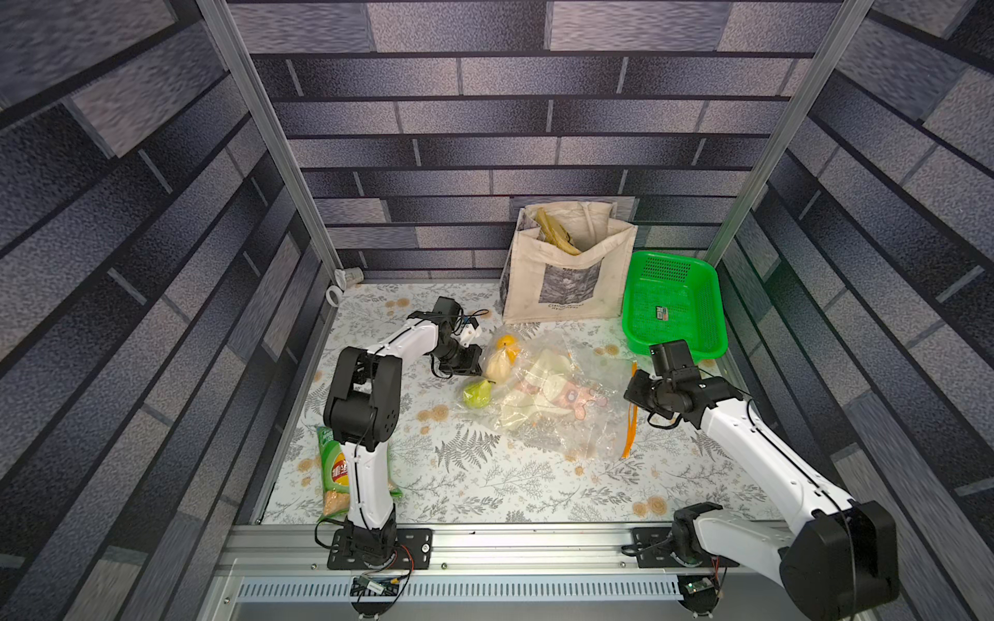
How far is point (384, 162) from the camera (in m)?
0.959
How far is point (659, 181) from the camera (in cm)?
101.5
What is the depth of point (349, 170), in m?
0.974
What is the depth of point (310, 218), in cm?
104.9
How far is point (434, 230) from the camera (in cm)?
113.1
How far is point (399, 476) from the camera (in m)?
0.851
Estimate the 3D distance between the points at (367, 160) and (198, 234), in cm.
42.4
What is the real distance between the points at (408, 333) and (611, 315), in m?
0.683
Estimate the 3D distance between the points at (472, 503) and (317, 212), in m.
0.875
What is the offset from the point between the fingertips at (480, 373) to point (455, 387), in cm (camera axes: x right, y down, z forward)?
-6.8, 4.2, 2.1
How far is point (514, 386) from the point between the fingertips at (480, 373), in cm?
9.4
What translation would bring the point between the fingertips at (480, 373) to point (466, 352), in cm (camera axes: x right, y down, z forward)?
-3.0, -6.2, -8.2
